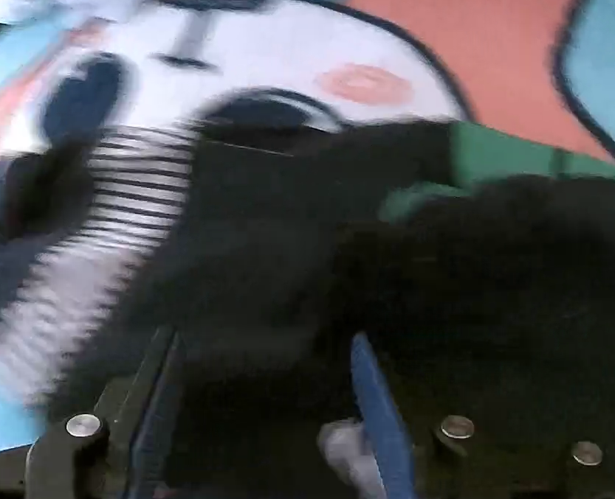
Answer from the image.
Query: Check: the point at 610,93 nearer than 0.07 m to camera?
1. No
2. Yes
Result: 1
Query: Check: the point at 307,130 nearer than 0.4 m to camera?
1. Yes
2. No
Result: 1
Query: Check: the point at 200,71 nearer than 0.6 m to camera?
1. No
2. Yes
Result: 2
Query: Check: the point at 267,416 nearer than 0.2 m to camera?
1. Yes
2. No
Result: 1
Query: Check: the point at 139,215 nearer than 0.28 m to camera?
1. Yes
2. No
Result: 1
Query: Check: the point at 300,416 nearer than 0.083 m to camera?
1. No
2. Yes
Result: 1
